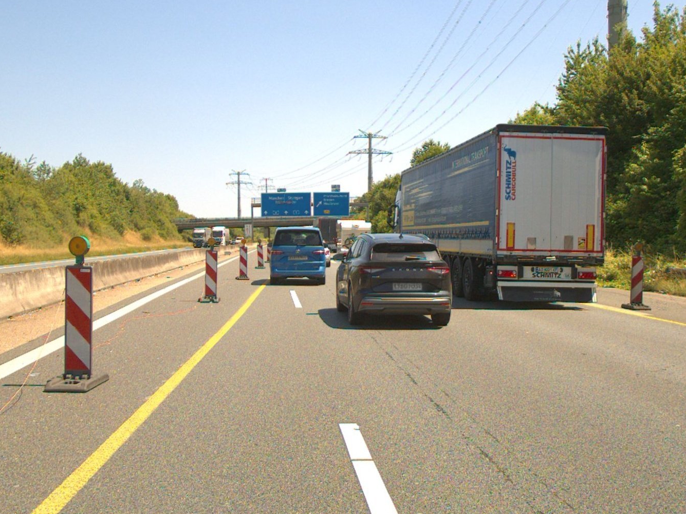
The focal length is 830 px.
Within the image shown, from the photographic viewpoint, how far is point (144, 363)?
10.0 metres

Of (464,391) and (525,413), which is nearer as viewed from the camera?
(525,413)

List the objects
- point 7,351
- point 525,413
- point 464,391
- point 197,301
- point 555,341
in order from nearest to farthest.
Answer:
point 525,413 → point 464,391 → point 7,351 → point 555,341 → point 197,301

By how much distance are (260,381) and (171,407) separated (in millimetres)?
1533

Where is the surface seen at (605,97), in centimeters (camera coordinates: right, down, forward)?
(1464, -851, 4615)

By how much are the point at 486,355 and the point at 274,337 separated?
3491mm

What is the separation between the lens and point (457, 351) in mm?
11199

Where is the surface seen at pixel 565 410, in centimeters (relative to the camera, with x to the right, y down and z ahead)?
(200, 131, 747)

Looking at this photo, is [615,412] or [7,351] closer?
[615,412]

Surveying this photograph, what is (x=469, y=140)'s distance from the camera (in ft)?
71.1

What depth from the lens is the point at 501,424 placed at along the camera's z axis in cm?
694

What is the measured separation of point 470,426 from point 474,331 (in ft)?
23.2

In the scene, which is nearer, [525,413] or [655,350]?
[525,413]

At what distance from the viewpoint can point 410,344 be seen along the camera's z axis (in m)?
12.0

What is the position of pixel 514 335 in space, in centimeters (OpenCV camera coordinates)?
(270, 118, 1313)

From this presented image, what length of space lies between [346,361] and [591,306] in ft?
35.1

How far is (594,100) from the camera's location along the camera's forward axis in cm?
4720

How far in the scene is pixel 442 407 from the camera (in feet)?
24.8

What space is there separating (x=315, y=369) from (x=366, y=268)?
4544 mm

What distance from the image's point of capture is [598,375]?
376 inches

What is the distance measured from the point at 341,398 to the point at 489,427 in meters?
1.64

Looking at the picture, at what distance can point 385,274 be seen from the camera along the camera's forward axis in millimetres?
13951

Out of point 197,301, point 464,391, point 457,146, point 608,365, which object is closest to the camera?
point 464,391
